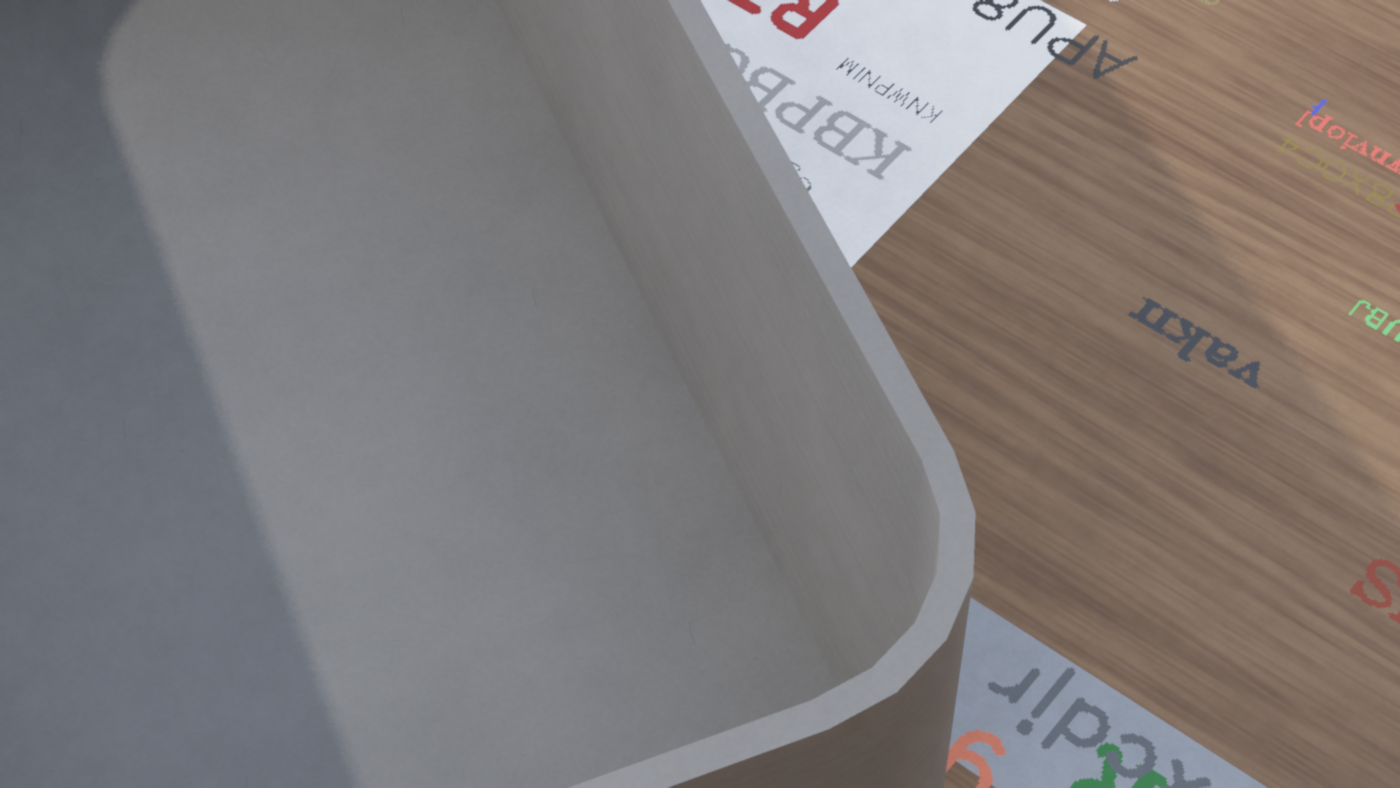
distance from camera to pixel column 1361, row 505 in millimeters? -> 440 mm
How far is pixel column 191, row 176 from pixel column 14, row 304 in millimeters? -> 40 mm
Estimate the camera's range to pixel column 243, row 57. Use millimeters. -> 496 mm
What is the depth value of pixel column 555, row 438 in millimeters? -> 445 mm
